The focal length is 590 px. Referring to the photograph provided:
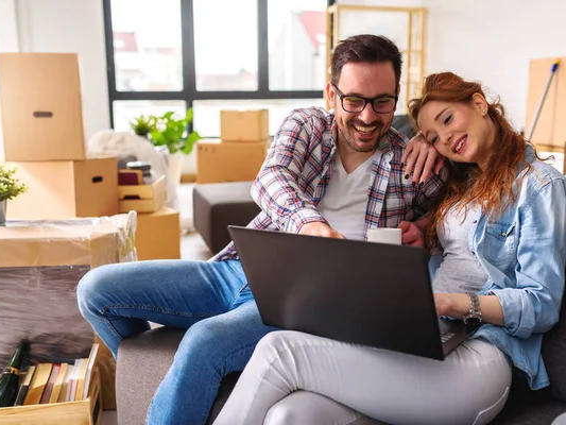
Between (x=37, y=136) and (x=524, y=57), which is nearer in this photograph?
(x=37, y=136)

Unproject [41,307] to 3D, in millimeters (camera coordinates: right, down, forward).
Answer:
(-715, 282, 1752)

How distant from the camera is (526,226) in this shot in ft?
3.79

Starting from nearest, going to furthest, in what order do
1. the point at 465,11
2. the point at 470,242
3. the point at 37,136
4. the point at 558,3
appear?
the point at 470,242 < the point at 37,136 < the point at 558,3 < the point at 465,11

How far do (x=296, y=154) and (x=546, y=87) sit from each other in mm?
2249

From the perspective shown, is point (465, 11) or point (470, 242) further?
point (465, 11)

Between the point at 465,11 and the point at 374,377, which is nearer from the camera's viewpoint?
the point at 374,377

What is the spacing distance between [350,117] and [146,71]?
5.29m

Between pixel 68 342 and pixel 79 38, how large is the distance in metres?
4.78

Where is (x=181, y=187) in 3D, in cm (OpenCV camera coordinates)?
(-107, -26, 618)

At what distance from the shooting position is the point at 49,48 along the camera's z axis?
572 cm

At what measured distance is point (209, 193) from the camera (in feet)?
10.8

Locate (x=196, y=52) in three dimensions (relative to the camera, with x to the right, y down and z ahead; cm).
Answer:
(-93, -173, 637)

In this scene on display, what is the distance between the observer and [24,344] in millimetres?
1752

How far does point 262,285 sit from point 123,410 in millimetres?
577

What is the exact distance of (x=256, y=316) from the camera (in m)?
1.28

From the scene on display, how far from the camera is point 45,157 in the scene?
2.35m

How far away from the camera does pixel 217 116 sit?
6.63 meters

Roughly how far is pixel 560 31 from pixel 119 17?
14.0ft

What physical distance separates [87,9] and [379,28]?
295cm

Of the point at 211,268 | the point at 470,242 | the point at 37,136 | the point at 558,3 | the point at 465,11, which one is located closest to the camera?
the point at 470,242

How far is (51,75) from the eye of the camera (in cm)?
225

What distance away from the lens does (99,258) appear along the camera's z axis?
5.61ft
